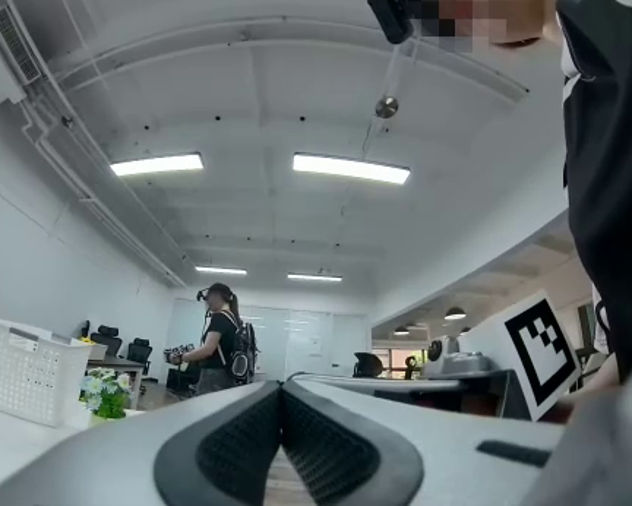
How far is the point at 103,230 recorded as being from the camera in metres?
2.866

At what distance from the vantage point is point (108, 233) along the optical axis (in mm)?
3021

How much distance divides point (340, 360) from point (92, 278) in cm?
551.1

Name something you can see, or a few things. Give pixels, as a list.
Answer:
- basket [34,372]

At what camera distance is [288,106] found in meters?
2.350

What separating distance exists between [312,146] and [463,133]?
200.4 cm

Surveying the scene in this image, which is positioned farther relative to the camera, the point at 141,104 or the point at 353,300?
the point at 353,300

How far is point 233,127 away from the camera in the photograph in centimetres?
254.8

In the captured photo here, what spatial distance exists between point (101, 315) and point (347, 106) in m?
5.054

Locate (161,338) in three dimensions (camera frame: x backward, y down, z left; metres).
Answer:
(-4.565, 2.181, 3.951)

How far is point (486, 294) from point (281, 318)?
515.7 cm

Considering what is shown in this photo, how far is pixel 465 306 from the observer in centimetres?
538.3

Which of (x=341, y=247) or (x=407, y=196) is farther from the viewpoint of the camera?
(x=341, y=247)

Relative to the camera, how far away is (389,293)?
494.6 centimetres

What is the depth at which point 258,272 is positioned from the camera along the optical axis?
5.730 meters

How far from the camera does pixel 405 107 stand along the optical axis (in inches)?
92.44

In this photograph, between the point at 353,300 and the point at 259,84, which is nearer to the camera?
the point at 259,84

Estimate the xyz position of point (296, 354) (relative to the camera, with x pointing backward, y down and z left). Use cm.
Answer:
(-492.6, 243.7, 43.1)
